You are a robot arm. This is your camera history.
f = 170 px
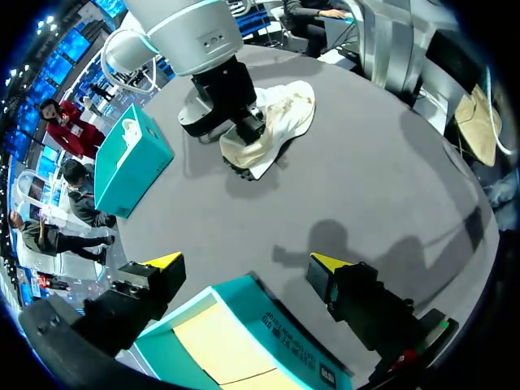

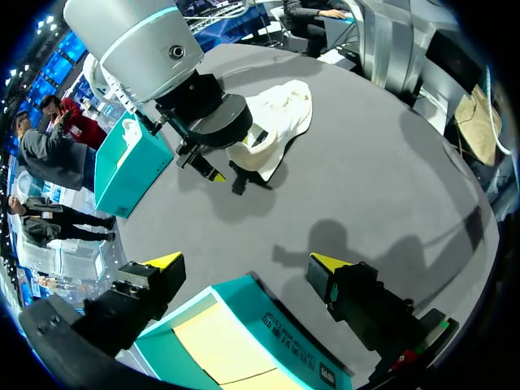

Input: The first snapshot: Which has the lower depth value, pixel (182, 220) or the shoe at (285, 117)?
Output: The shoe at (285, 117)
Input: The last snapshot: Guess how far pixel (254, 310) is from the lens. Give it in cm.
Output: 21.2 centimetres
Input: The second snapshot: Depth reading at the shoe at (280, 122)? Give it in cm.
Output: 31.3 centimetres
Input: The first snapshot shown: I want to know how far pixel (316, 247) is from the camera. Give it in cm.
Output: 29.4 centimetres
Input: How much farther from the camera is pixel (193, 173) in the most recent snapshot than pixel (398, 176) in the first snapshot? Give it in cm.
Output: 17.2 centimetres
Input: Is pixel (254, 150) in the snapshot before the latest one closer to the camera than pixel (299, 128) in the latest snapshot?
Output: Yes
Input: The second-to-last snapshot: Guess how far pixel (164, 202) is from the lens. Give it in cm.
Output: 44.9 centimetres
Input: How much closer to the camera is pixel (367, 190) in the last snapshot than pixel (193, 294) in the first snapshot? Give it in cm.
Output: 4.8 centimetres
